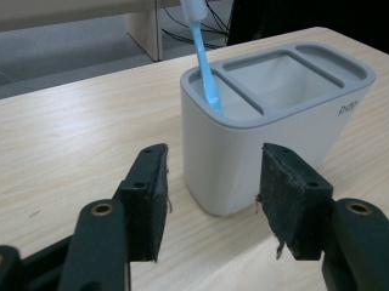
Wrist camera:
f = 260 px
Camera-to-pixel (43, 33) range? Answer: 80.9 in
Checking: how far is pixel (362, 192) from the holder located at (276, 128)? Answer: 6.5 in
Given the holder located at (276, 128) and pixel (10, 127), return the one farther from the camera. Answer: Pixel (10, 127)
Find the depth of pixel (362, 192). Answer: 10.4 in
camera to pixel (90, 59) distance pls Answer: 70.7 in
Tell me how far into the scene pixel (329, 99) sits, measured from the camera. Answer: 7.0 in
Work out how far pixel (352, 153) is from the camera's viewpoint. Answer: 11.9 in
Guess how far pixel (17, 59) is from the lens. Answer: 69.4 in
